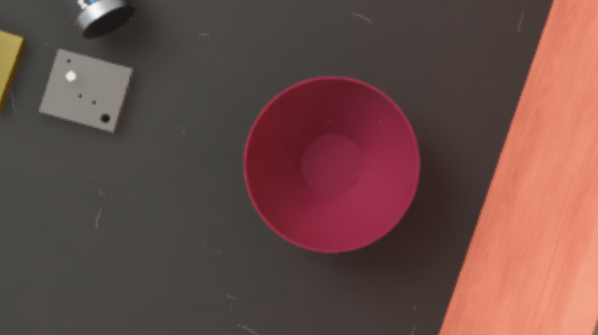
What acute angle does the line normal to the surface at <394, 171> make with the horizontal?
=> About 36 degrees.
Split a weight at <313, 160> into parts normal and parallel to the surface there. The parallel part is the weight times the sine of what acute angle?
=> About 1 degree.
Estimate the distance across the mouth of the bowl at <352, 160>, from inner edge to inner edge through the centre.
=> About 17.7 centimeters.
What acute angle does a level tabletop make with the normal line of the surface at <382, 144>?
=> About 40 degrees.
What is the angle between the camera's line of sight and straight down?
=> About 3 degrees.
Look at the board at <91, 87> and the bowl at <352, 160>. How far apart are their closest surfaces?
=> About 17.2 centimeters.
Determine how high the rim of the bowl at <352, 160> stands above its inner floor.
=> About 7.8 centimeters.
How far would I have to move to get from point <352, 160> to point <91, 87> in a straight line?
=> About 31.0 centimeters.
